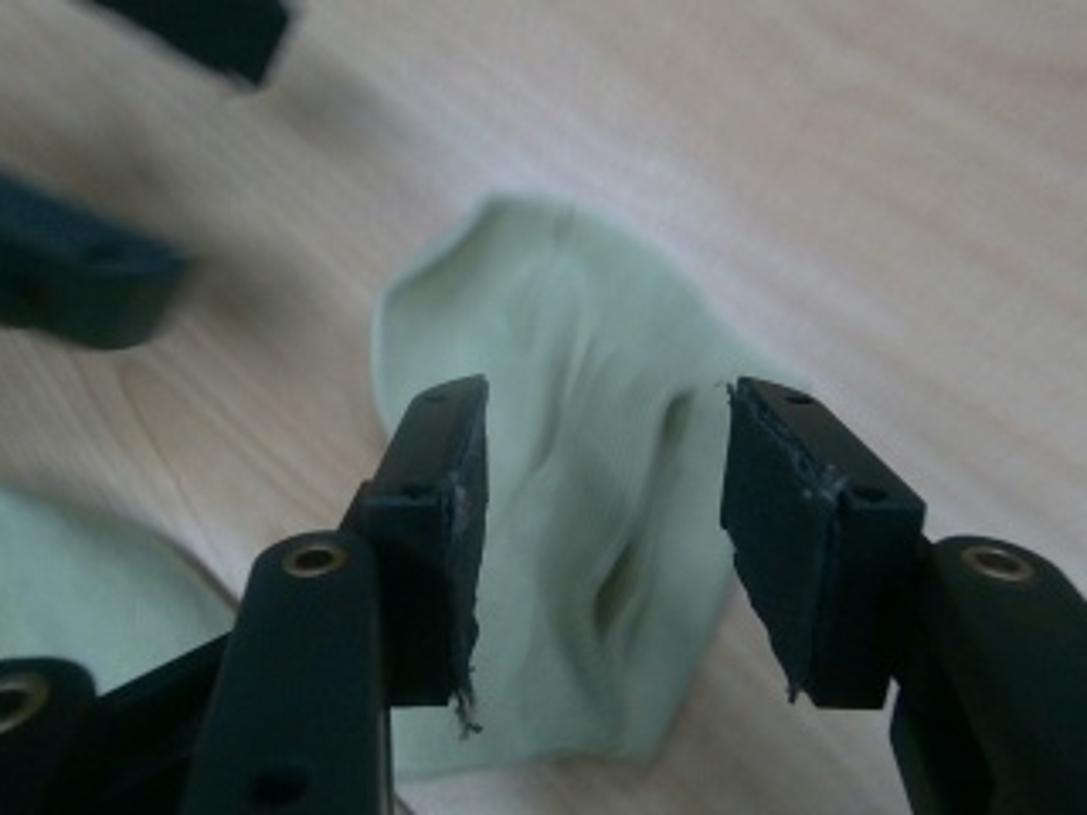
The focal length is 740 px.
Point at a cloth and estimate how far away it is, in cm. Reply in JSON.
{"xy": [538, 303], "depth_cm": 17.2}
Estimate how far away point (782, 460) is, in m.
0.084
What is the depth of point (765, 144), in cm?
18.5
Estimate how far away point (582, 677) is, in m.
0.140
